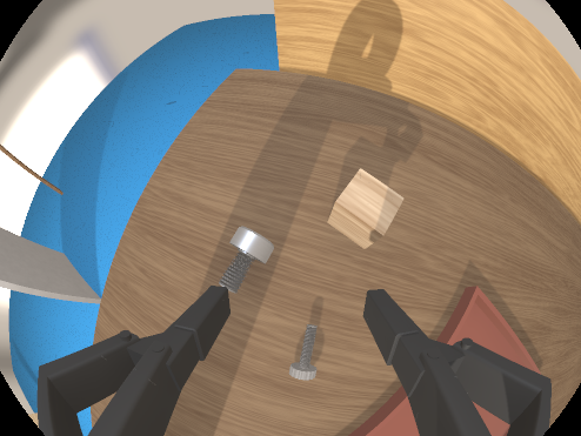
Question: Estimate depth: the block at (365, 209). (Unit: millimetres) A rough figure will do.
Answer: Roughly 127 millimeters.

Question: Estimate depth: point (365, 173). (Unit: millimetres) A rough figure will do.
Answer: Roughly 137 millimeters.

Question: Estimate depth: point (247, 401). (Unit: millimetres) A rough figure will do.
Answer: Roughly 118 millimeters.

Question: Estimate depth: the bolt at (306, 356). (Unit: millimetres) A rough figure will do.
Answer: Roughly 121 millimeters.

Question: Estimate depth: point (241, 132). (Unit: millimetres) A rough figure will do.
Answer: Roughly 208 millimeters.

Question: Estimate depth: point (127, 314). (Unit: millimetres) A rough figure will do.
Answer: Roughly 142 millimeters.

